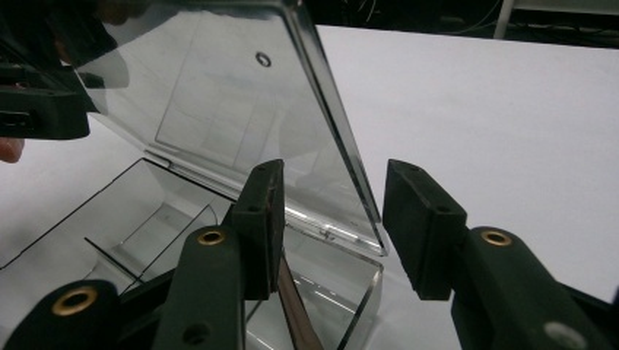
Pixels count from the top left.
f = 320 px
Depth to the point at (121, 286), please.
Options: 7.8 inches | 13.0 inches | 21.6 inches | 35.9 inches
7.8 inches
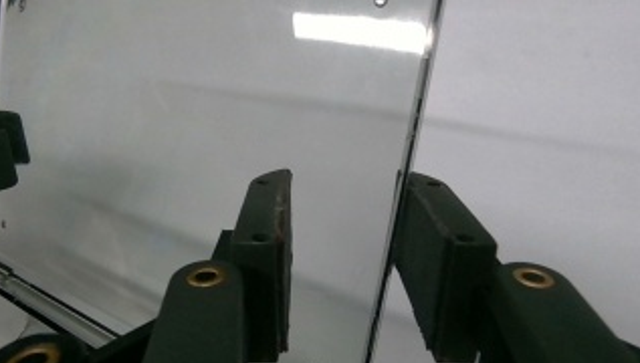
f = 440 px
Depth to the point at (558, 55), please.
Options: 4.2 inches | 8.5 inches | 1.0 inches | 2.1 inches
8.5 inches
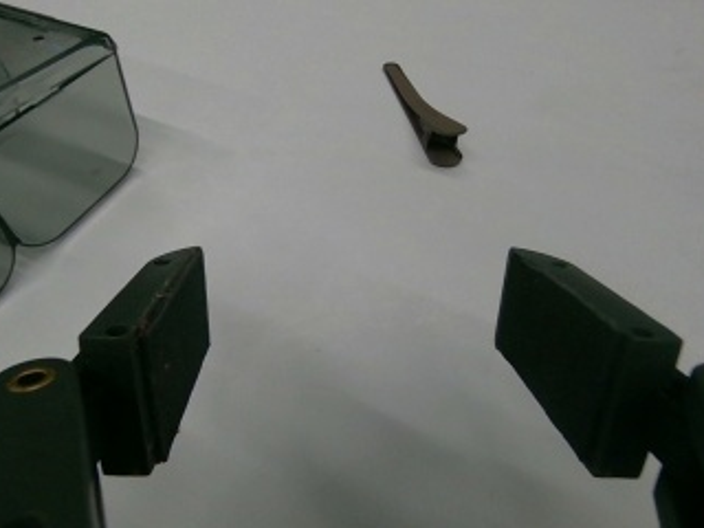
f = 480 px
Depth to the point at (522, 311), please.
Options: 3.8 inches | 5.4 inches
3.8 inches
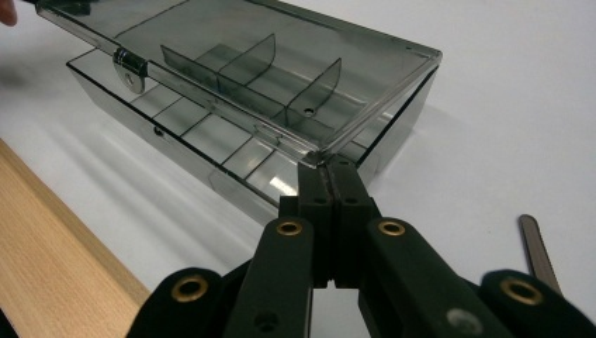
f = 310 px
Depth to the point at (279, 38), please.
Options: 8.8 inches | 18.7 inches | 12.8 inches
8.8 inches
